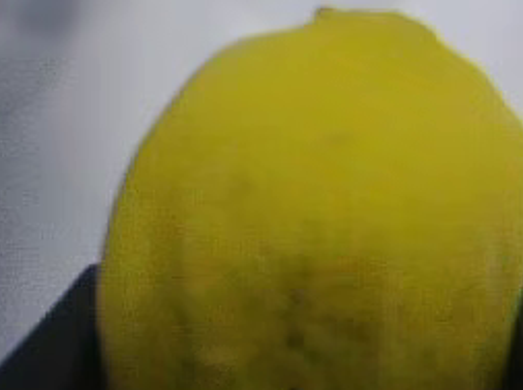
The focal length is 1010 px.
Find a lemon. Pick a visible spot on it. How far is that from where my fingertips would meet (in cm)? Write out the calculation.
Where the fingertips would meet: pixel (298, 331), depth ≈ 12.1 cm
Lemon: pixel (315, 269), depth ≈ 8.8 cm
Ahead = object depth − fingertip depth = 8.8 − 12.1 = -3.3 cm
Right of the fingertips ≈ 0.2 cm
Down from the fingertips ≈ -1.2 cm
Straight-line distance = √(ahead² + right² + down²) = √((-3.3)² + 0.2² + (-1.2)²) = 3.5 cm
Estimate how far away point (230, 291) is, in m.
0.089
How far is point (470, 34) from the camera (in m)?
0.189
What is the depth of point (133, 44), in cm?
19.8
